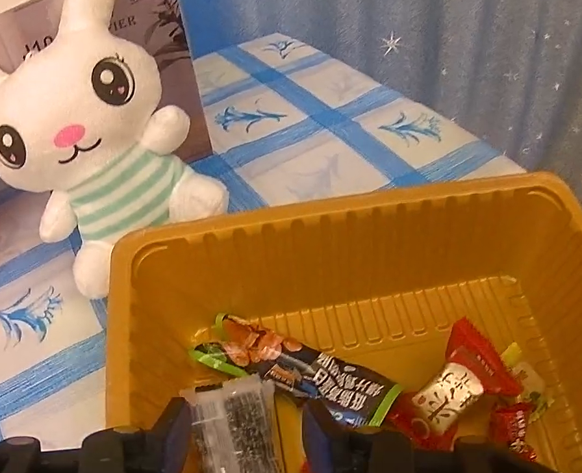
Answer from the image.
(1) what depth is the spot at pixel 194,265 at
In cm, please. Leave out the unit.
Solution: 25.9
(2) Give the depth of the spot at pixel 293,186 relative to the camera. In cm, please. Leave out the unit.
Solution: 37.3
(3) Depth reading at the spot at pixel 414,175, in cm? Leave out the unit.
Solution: 37.6
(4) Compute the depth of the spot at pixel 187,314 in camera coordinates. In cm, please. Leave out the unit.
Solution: 27.1
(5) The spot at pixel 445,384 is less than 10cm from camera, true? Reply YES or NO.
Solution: NO
